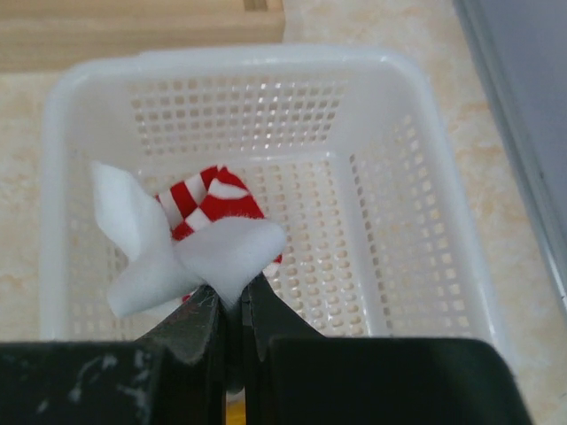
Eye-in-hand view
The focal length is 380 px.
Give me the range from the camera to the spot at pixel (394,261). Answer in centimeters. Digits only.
31.4
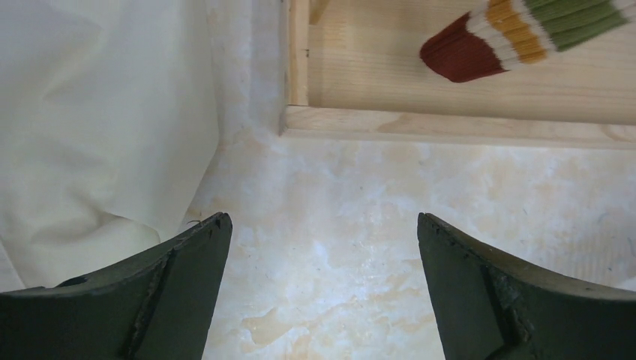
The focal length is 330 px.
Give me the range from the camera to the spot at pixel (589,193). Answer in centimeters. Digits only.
35.0
